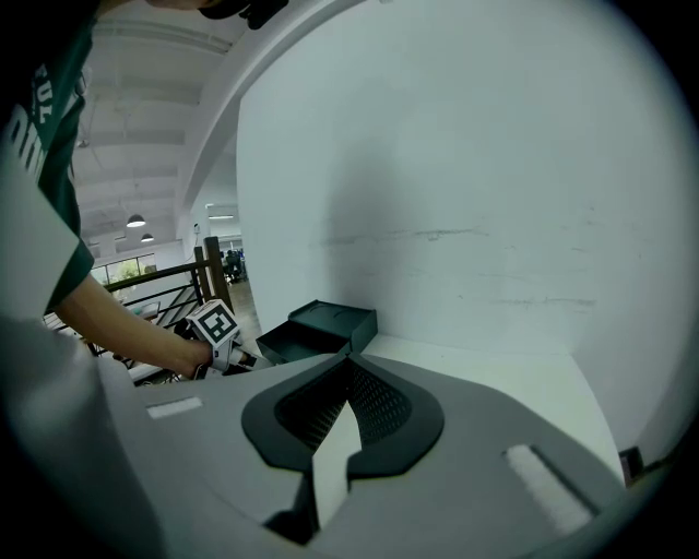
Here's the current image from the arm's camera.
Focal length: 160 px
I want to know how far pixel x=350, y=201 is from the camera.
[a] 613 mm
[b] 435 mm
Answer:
[b] 435 mm
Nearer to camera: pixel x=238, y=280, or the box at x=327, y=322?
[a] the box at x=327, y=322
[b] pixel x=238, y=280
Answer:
[a] the box at x=327, y=322
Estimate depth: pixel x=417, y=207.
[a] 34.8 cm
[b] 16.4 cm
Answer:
[a] 34.8 cm
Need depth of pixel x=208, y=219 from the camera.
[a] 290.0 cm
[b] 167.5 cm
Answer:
[a] 290.0 cm
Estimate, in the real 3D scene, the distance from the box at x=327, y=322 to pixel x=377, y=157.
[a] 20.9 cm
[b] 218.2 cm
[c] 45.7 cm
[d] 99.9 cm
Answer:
[c] 45.7 cm
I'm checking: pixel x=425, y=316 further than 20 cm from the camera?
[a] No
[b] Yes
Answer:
[b] Yes
